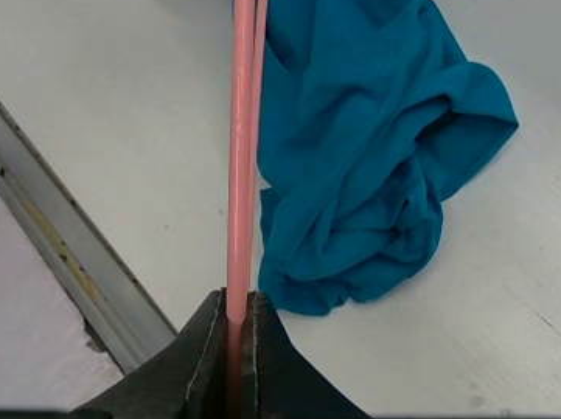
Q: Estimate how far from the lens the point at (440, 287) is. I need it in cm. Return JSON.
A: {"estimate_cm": 34.4}
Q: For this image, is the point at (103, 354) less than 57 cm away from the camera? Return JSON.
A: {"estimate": true}
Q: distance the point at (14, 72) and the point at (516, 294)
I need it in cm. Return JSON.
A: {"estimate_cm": 40.9}
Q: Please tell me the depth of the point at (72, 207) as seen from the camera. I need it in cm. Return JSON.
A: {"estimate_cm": 43.4}
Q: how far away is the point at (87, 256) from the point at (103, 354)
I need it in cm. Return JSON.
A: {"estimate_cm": 7.2}
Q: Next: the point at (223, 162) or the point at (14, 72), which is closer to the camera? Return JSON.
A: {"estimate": "point at (223, 162)"}
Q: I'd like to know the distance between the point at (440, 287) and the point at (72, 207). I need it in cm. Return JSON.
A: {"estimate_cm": 26.0}
